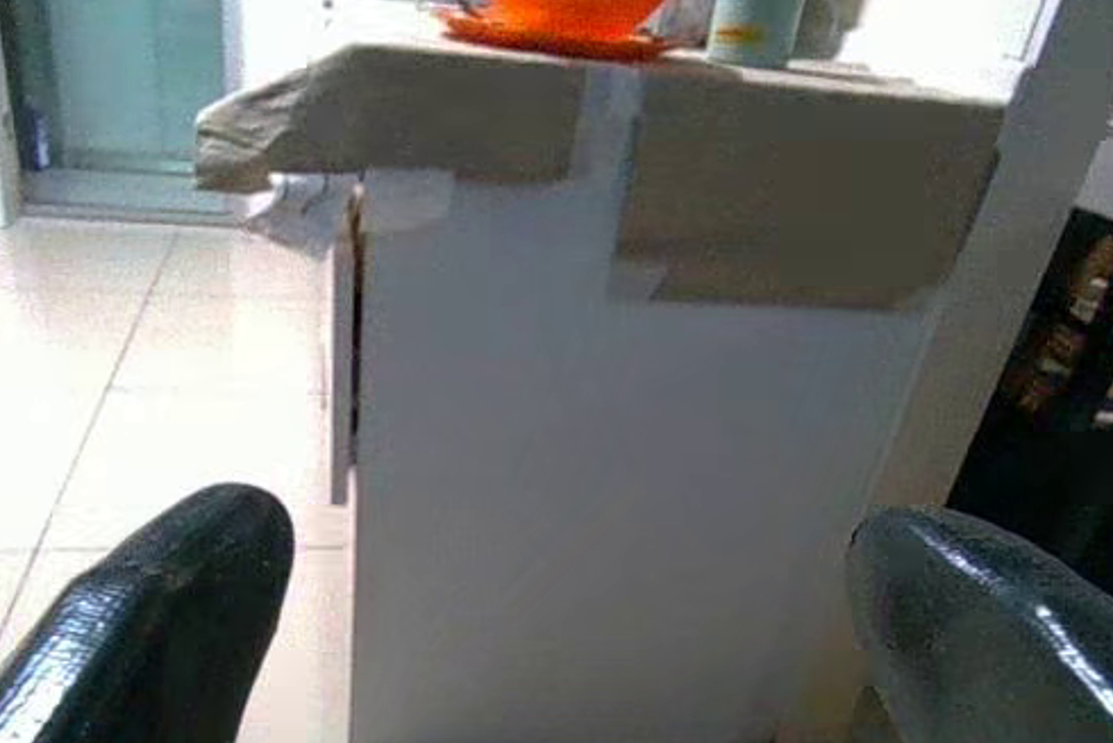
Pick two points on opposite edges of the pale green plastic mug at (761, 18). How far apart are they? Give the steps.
True span ≈ 7.3 cm
Edges: (716, 10), (799, 26)
Span in pixels = √((799 - 716)² + (26 - 10)²) = 85 px
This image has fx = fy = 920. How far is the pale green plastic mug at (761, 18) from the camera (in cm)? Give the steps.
Depth = focal length × true span / span in pixels = 920 × 7.3 / 85 = 79.0 cm
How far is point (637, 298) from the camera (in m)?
0.80
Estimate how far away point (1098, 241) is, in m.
0.85
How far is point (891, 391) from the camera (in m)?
0.90
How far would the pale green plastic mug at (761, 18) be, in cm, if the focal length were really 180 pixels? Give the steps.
Depth = focal length × true span / span in pixels = 180 × 7.3 / 85 = 15.5 cm
